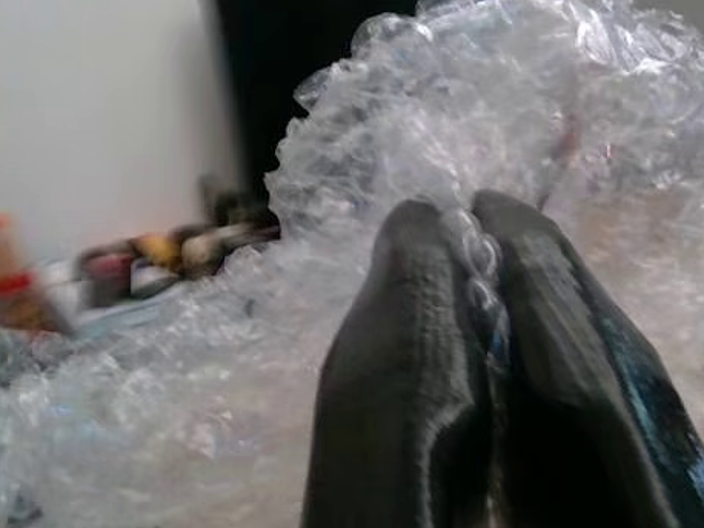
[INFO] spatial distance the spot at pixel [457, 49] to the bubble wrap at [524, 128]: 19 mm
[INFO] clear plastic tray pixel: clear plastic tray not found
